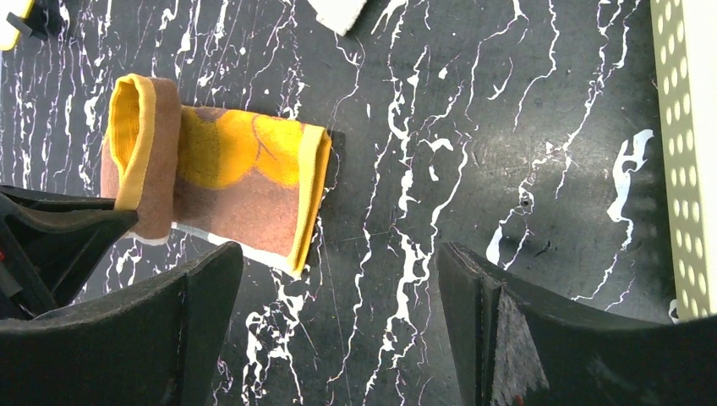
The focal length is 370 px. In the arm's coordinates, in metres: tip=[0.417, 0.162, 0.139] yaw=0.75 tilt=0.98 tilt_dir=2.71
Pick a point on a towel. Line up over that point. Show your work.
Towel: at (215, 169)
Spot straight below the gripper: (430, 230)
Gap right in the image ~ -0.204 m
Gap up in the image ~ 0.052 m
Image right, in the arm's axes = (cos(yaw), sin(yaw)) = (cos(0.75), sin(0.75)) = (0.732, 0.682)
Image up, in the arm's axes = (-sin(yaw), cos(yaw)) = (-0.682, 0.732)
Move = gap right * image right + gap up * image up = -0.204 * (0.732, 0.682) + 0.052 * (-0.682, 0.732) = (-0.185, -0.101) m
Target = tip + move = (0.417, 0.162) + (-0.185, -0.101) = (0.232, 0.061) m
Distance to move = sqrt((-0.185)**2 + (-0.101)**2) = 0.211 m
Already lined up (within 0.02 m)? 0.211 >= 0.02, so no
